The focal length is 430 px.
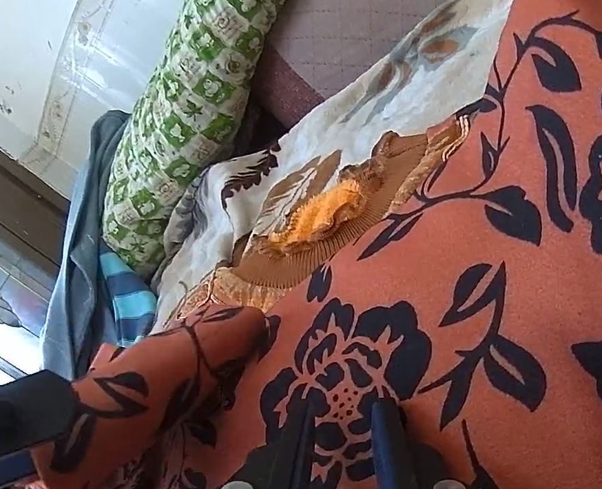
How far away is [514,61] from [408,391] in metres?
0.110

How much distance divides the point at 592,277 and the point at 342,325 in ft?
0.311

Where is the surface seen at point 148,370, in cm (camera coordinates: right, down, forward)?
(-6.8, 5.3, 17.1)

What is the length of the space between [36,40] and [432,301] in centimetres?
126.3

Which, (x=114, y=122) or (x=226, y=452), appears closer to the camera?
(x=226, y=452)

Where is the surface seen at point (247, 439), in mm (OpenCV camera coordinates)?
(-24, 80, 162)

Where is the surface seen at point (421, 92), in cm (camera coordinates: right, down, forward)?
(8.0, -10.6, 27.0)

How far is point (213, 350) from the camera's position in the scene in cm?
19.0

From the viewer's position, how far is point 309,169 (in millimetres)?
382

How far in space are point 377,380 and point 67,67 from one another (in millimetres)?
1198

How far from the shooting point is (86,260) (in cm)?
60.5

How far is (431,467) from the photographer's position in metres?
0.082

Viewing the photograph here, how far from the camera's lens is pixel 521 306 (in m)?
0.094

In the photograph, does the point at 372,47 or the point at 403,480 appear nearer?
the point at 403,480

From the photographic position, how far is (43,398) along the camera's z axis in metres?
0.091

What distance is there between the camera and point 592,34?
0.267ft

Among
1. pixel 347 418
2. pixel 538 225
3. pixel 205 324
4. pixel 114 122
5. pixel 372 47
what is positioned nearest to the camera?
pixel 538 225

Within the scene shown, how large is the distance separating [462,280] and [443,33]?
10.90 inches

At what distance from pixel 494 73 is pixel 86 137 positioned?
1.259 meters

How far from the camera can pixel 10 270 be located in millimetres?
1031

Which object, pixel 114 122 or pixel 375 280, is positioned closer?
pixel 375 280

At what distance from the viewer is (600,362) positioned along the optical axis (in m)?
0.067

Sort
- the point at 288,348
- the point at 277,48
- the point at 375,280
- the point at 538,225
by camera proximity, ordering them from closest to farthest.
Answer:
the point at 538,225 → the point at 375,280 → the point at 288,348 → the point at 277,48
